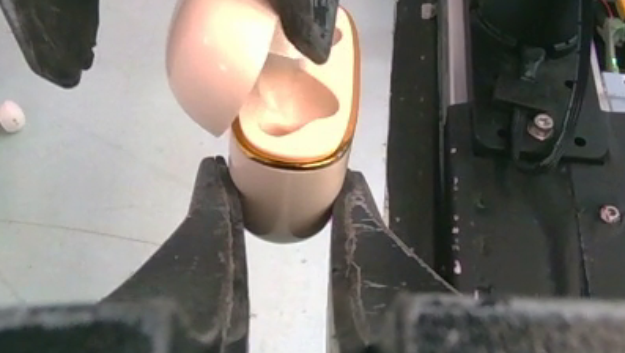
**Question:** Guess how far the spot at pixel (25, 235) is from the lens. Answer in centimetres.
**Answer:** 32.5

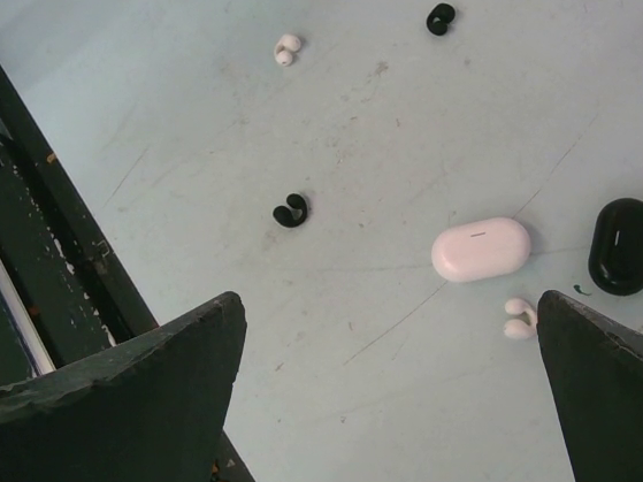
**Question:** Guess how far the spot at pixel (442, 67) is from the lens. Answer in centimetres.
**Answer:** 39.7

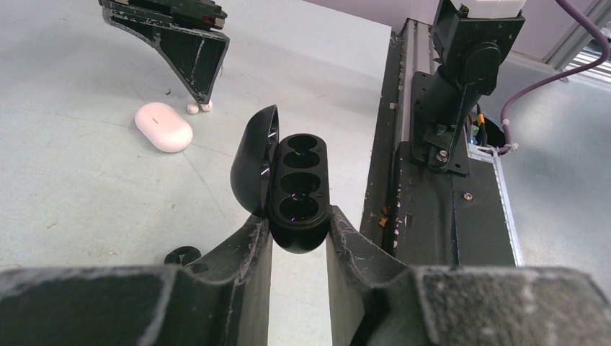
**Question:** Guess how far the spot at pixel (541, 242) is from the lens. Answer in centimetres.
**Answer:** 31.8

